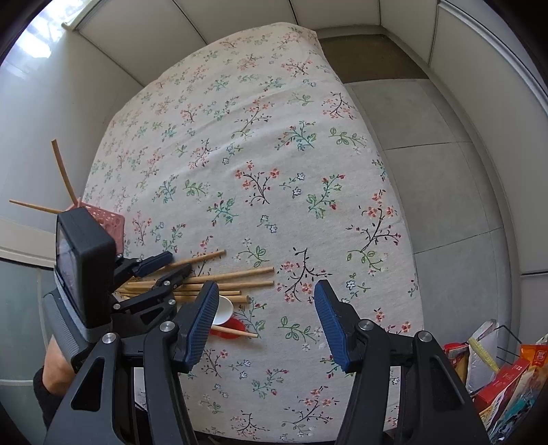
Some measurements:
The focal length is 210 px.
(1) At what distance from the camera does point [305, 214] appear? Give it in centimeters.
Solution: approx. 21.6 cm
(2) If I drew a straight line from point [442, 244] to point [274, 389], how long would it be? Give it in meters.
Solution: approx. 0.526 m
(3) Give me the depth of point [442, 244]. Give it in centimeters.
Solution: approx. 41.1 cm
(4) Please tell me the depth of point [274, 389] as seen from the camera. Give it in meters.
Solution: approx. 0.189 m
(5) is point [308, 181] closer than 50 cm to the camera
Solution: yes
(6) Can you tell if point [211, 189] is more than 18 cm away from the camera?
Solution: yes
